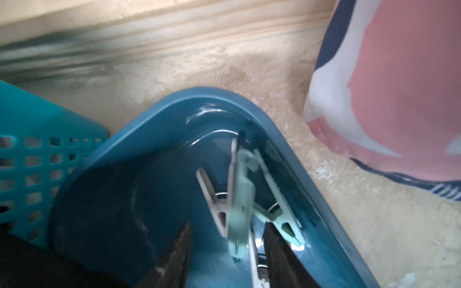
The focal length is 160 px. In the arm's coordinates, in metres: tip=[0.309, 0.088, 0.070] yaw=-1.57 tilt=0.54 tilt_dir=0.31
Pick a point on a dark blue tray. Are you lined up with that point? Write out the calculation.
Dark blue tray: at (175, 105)
Where the gripper would land: (239, 204)
Error right in the image: about -0.030 m
Error up in the image: about 0.070 m
Image right, in the arm's axes = (cos(yaw), sin(yaw)) = (cos(-1.57), sin(-1.57)) = (0.001, -1.000)
Image up, in the arm's axes = (-sin(yaw), cos(yaw)) = (1.000, 0.001)
Move = error right * image right + error up * image up = -0.030 * (0.001, -1.000) + 0.070 * (1.000, 0.001) = (0.070, 0.030) m
Goal = tip + move = (0.309, 0.088) + (0.070, 0.030) = (0.379, 0.118) m
Distance to move = sqrt(0.070^2 + 0.030^2) = 0.076 m
Lined up (within 0.02 m)? 0.076 >= 0.02, so no
